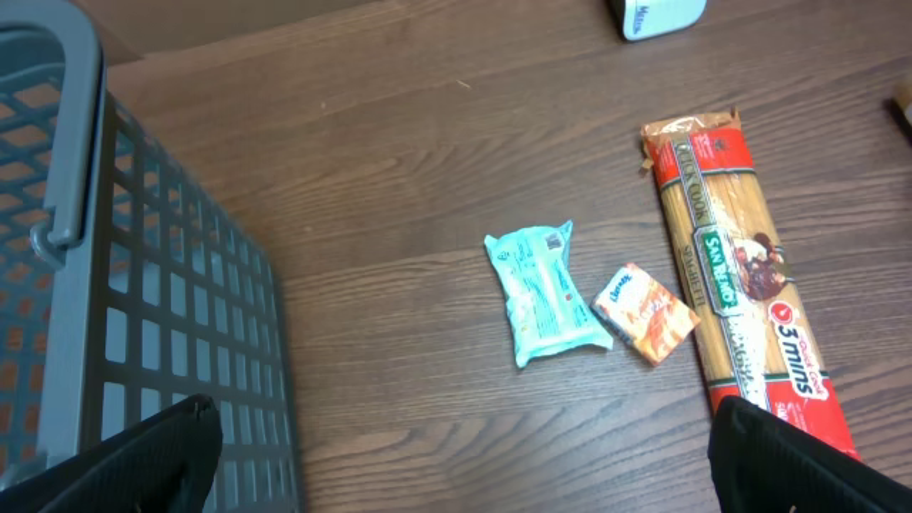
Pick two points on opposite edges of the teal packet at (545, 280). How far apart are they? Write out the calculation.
Real span ~ 11.7 cm
Opposite edges: (531, 228), (564, 351)
Span in pixels = sqrt((564 - 531)**2 + (351 - 228)**2) = 127 px
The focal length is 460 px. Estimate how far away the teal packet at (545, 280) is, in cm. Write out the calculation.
Depth = focal length * real span / span in pixels = 460 * 11.7 / 127 = 42.4 cm
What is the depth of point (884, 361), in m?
0.369
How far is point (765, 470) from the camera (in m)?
0.075
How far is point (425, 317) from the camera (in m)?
0.442
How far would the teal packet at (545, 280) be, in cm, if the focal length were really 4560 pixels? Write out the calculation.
Depth = focal length * real span / span in pixels = 4560 * 11.7 / 127 = 420.1 cm
